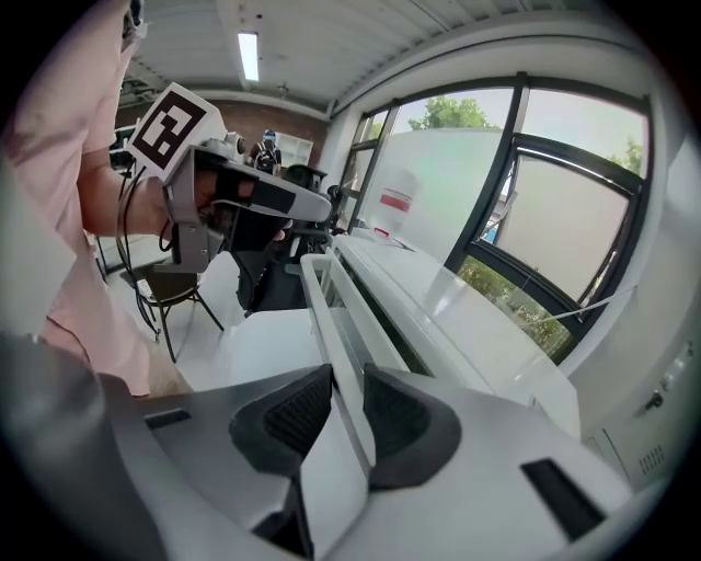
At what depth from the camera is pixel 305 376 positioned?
0.09 meters

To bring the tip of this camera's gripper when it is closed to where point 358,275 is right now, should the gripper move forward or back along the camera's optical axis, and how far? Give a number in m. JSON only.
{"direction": "forward", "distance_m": 0.074}

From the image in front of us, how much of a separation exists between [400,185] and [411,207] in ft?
0.54

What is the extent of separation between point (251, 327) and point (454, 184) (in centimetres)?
157.6

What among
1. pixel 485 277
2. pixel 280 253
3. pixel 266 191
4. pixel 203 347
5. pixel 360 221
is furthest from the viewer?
pixel 360 221

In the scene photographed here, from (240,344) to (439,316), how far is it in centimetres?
39.8

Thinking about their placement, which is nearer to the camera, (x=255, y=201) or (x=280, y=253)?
(x=255, y=201)

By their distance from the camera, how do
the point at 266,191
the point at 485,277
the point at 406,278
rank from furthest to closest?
the point at 485,277
the point at 406,278
the point at 266,191

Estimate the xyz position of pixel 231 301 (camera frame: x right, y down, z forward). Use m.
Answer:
(-0.981, 0.163, 1.199)

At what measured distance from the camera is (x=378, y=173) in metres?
1.90

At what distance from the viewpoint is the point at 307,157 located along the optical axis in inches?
114.60

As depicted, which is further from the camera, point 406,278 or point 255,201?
point 406,278

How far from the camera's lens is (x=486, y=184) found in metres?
0.79

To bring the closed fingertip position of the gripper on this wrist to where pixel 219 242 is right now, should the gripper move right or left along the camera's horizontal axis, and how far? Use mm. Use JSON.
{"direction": "left", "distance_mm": 112}

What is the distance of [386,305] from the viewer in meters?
0.15

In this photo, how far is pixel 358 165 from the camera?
2357 mm

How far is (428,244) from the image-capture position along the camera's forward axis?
4.413ft

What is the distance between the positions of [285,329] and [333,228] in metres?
2.48

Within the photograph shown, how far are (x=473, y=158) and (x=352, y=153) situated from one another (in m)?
2.20

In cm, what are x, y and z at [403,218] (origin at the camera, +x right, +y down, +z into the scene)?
(35.6, -42.1, 102.2)

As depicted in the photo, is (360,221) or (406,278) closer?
(406,278)

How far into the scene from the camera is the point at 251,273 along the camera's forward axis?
0.68 m

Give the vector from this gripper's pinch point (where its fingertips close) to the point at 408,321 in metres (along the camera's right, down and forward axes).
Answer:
(0.055, -0.020, 0.024)

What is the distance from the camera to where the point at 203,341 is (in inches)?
33.36

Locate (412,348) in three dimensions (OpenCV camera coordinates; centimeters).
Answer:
(5.0, 5.3, 12.2)

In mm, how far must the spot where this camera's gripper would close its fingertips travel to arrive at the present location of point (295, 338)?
321

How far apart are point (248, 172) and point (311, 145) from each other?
391.7 cm
